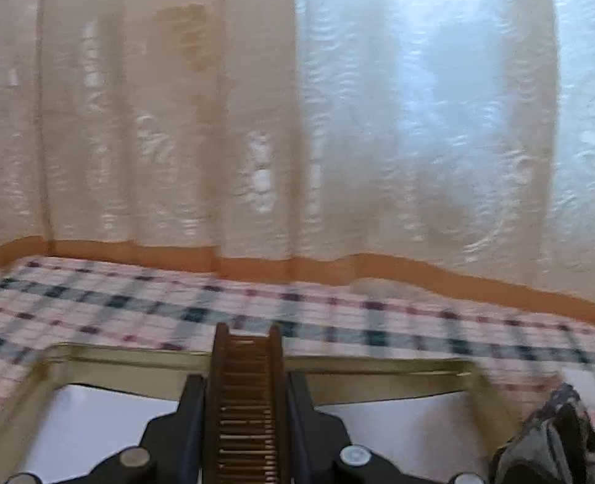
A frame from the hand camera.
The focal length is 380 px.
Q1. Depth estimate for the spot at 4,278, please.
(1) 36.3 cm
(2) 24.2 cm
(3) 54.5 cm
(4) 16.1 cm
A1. 1

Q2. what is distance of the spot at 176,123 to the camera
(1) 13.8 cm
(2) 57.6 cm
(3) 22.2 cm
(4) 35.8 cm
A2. 4

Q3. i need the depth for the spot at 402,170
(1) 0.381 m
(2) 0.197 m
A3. 1

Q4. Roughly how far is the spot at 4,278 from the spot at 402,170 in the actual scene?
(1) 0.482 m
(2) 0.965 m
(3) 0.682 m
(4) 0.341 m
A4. 1

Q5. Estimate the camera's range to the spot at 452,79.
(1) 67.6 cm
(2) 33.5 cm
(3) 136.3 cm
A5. 2

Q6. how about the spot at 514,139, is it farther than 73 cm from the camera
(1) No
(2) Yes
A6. 1

